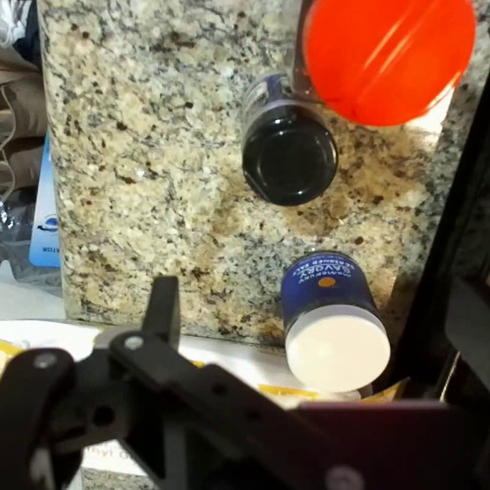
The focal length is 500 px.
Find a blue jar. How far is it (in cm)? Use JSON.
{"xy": [329, 309], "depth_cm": 31.3}
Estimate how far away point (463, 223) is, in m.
0.346
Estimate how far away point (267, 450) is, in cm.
7.6
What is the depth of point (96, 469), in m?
0.485
